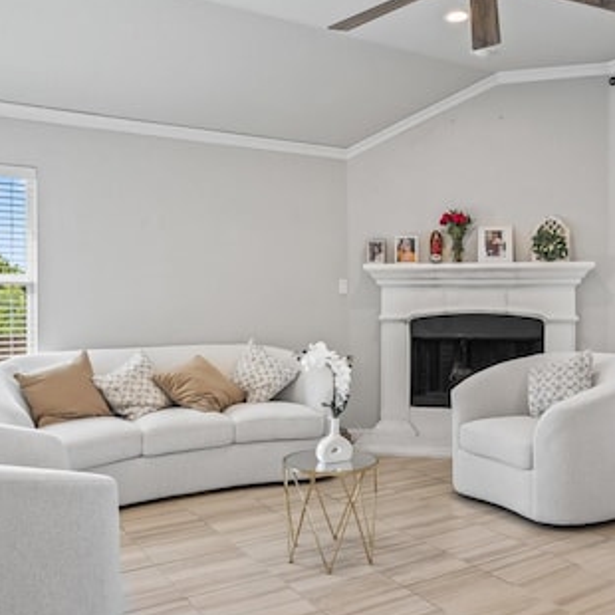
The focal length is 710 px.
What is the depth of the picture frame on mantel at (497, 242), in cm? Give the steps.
Edges: (478, 245), (513, 245)
Physical span ≈ 27.9 cm
Apparent span = 513 - 478 = 35 px
Depth = focal length · physical span / apparent span = 710 · 27.9 / 35 = 566.0 cm
